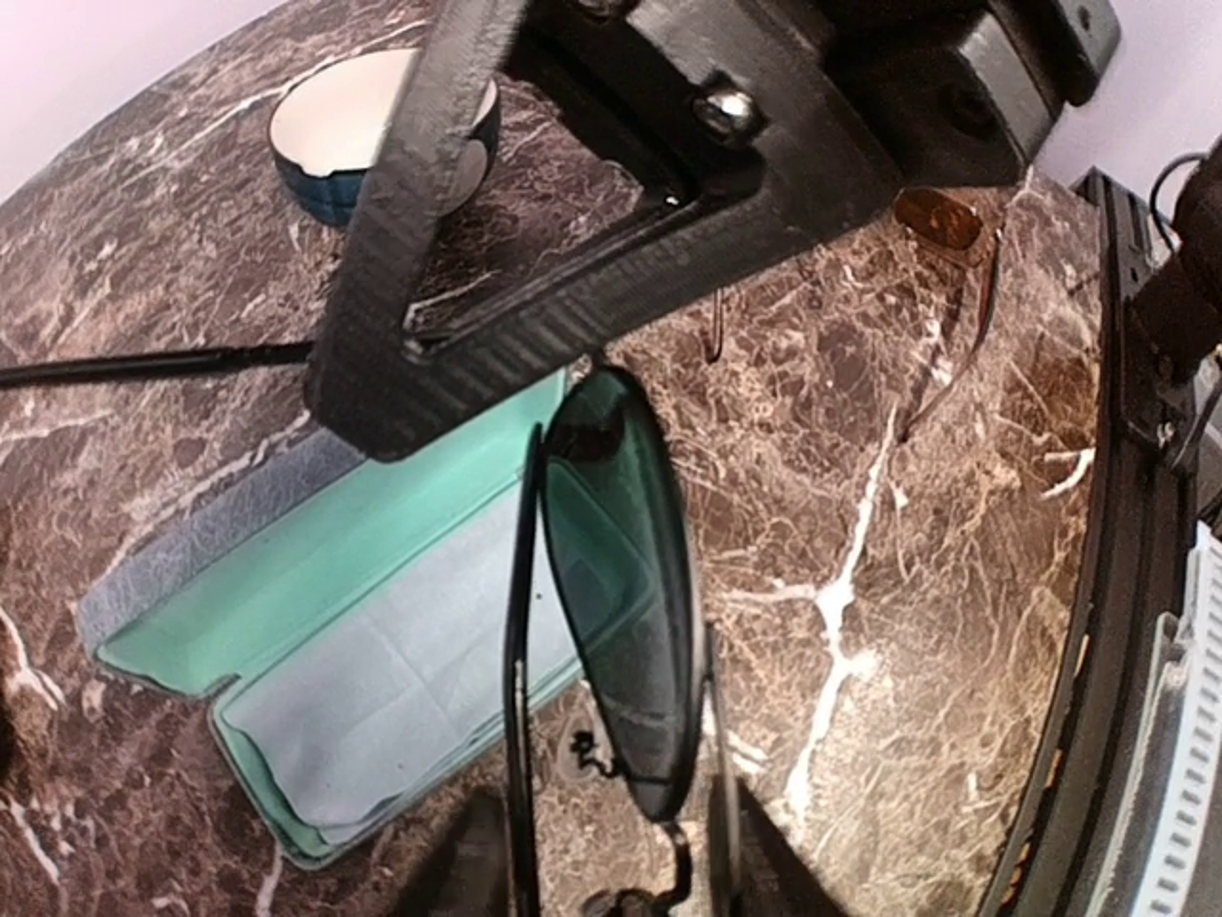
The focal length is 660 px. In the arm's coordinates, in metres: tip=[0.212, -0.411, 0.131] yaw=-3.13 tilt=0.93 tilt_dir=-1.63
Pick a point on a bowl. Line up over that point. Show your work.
Bowl: at (329, 125)
Spot straight below the gripper: (610, 808)
Error right in the picture ≈ -0.117 m
Error up in the picture ≈ 0.260 m
Picture right, in the arm's axes = (cos(yaw), sin(yaw)) = (cos(-3.13), sin(-3.13)) = (-1.000, -0.012)
Picture up, in the arm's axes = (-sin(yaw), cos(yaw)) = (0.012, -1.000)
Move = error right × picture right + error up × picture up = -0.117 × (-1.000, -0.012) + 0.260 × (0.012, -1.000) = (0.120, -0.259) m
Goal = tip + move = (0.212, -0.411) + (0.120, -0.259) = (0.332, -0.670) m
Distance to move = √(0.120² + (-0.259)²) = 0.285 m
Lined up before moving (within 0.02 m)? 0.285 ≥ 0.02, so no
